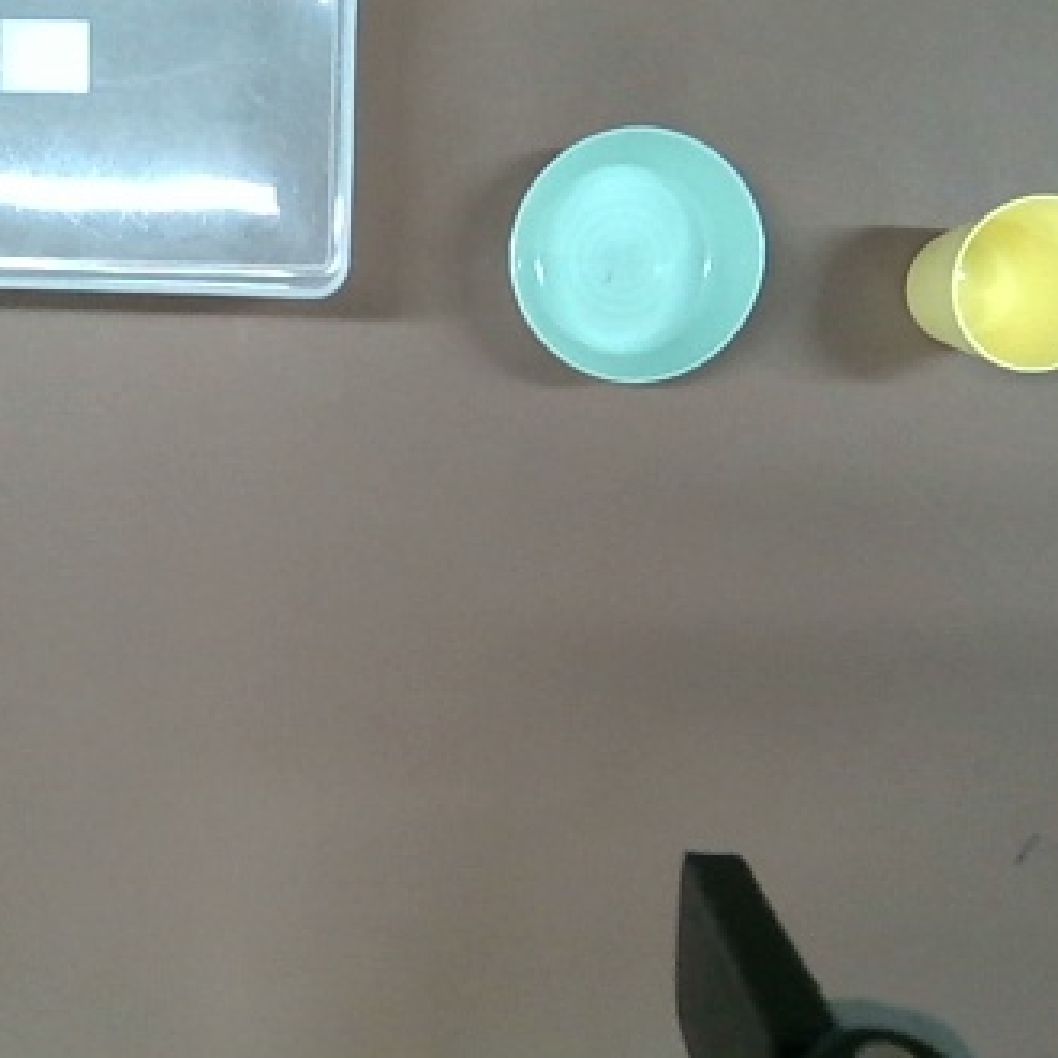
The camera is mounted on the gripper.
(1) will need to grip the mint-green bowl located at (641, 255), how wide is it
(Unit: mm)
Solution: Maybe 124 mm.
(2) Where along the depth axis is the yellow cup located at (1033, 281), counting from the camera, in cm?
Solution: Maybe 59.2 cm.
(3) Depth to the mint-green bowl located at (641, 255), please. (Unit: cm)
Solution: Somewhere near 63.2 cm.
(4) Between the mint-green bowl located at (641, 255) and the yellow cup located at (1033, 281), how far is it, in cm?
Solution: Best guess: 18.6 cm.
